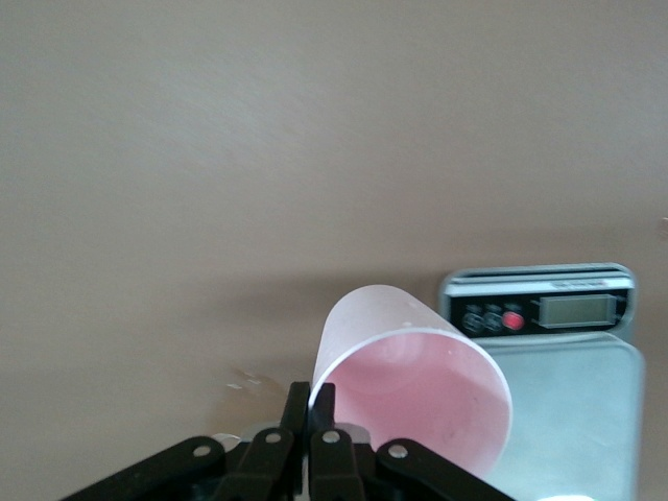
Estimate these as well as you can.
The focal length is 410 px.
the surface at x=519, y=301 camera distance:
28.6 centimeters
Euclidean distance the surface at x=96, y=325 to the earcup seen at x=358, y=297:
Not visible
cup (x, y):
x=418, y=385
